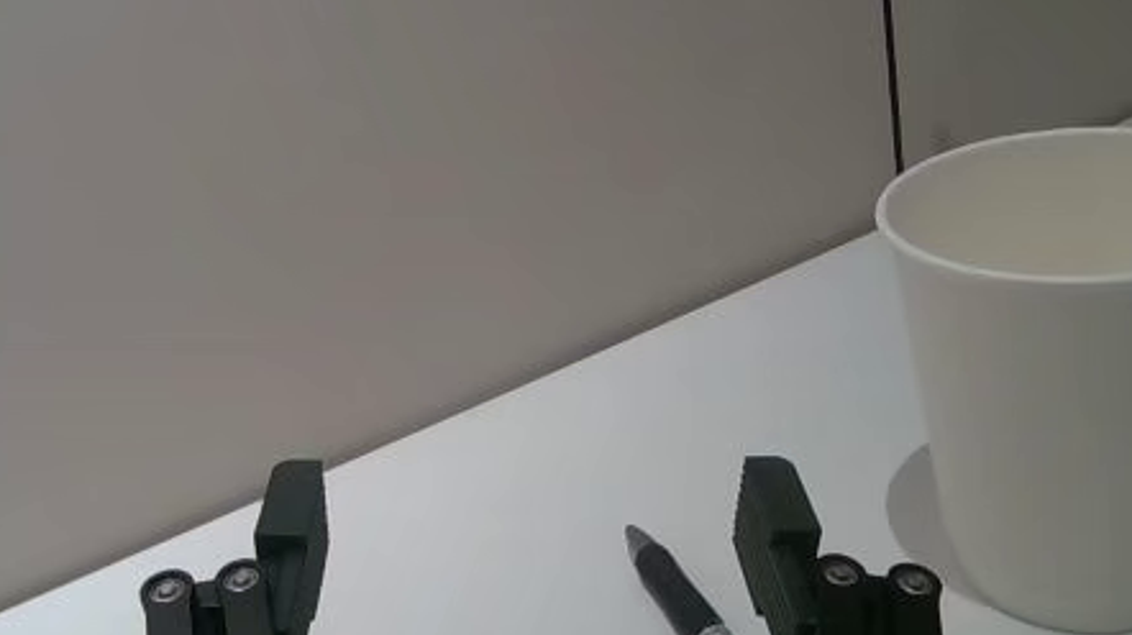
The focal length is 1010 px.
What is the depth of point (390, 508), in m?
0.385
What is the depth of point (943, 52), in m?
0.483
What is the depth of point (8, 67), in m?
0.330
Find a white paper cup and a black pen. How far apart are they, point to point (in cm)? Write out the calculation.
White paper cup: at (1084, 372), depth ≈ 22.1 cm
Black pen: at (700, 633), depth ≈ 28.1 cm
Gap in the image plane ≈ 10.7 cm
Depth gap = 28.1 − 22.1 = 6.0 cm
Distance = √(gap in the image plane² + depth gap²) = √(10.7² + 6.0²) = 12.3 cm
